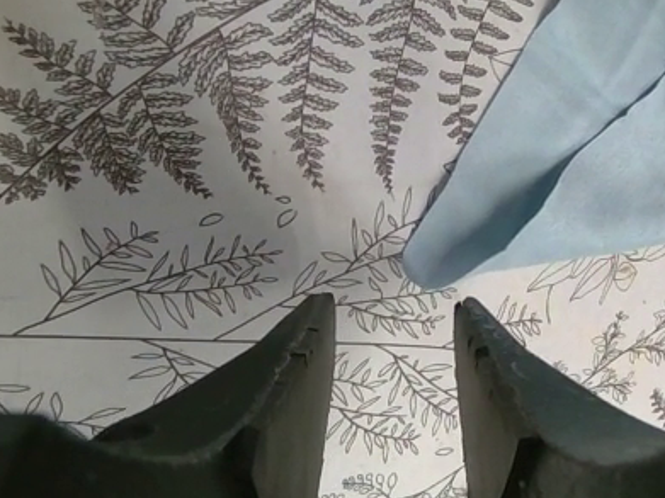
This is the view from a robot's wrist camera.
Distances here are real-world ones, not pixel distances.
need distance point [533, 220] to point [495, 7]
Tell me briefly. That's roughly 5.6 cm.
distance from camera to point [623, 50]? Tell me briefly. It's roughly 17.2 cm from the lens.
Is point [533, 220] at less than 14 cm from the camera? no
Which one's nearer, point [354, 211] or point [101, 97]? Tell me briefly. Closer: point [101, 97]
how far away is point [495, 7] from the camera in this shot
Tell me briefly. Its depth is about 15.5 cm.
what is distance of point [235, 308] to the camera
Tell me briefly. I'd say 15.5 cm.
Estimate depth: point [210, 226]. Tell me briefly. About 14.7 cm from the camera.
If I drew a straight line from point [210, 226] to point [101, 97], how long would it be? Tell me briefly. Around 3.4 cm, point to point.
